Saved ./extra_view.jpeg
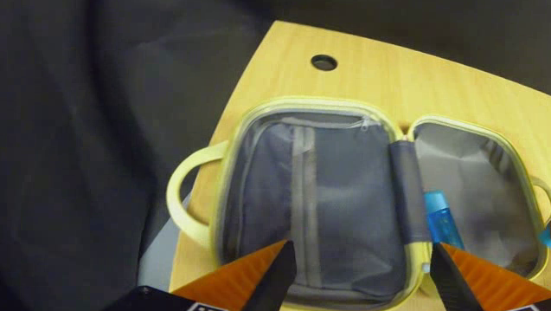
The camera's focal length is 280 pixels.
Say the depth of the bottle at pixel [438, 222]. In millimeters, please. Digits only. 322
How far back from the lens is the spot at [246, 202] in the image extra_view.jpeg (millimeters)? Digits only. 334
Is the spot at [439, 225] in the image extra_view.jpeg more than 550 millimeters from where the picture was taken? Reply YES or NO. NO.
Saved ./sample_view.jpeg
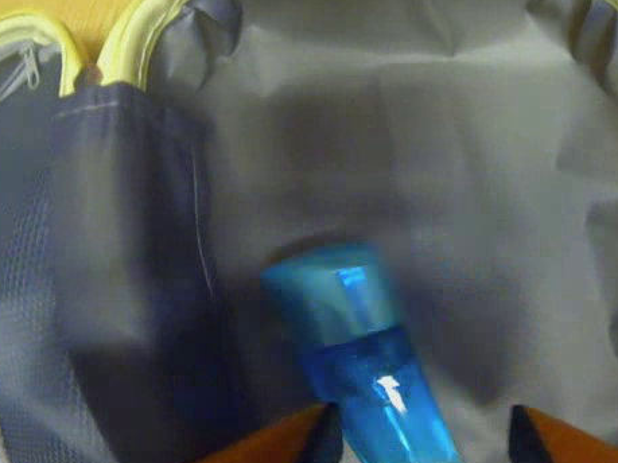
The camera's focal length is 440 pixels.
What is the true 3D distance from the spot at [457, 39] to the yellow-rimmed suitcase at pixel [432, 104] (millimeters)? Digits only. 40
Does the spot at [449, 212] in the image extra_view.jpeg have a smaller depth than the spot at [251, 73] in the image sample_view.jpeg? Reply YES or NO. NO.
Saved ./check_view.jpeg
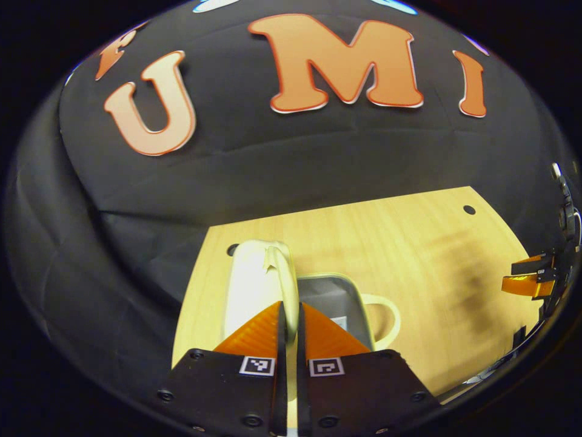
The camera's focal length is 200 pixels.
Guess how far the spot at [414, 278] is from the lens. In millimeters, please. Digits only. 431
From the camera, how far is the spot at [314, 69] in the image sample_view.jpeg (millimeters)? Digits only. 184
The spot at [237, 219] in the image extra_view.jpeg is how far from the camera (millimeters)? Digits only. 315
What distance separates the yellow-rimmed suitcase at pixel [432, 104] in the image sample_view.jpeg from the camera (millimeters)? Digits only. 179
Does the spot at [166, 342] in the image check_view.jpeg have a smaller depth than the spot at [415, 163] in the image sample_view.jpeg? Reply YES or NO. NO.
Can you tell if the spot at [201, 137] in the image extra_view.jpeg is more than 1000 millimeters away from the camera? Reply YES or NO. NO.
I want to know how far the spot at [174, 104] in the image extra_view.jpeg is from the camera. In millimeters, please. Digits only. 740
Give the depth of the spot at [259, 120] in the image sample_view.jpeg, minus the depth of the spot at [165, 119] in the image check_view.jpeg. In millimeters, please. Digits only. -199
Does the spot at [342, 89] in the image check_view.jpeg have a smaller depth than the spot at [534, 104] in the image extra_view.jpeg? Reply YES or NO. YES.
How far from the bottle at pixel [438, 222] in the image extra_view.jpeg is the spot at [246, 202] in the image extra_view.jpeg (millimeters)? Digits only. 256
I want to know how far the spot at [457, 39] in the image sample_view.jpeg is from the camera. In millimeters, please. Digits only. 175
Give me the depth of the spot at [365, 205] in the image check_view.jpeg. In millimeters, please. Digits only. 699
